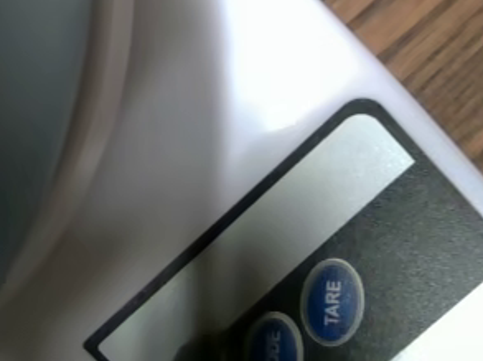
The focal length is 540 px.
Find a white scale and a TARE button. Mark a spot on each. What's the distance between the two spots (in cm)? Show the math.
White scale: pixel (277, 167), depth: about 9.4 cm
TARE button: pixel (333, 290), depth: about 9.4 cm
Offset across the image: about 2.4 cm
Depth offset = 9.4 - 9.4 = 0.0 cm
Distance = sqrt(offset across the image^2 + depth offset^2) = sqrt(2.4^2 + 0.0^2) = 2.4 cm
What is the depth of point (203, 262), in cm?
9.6
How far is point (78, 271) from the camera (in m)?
0.10
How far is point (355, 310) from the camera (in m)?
0.10
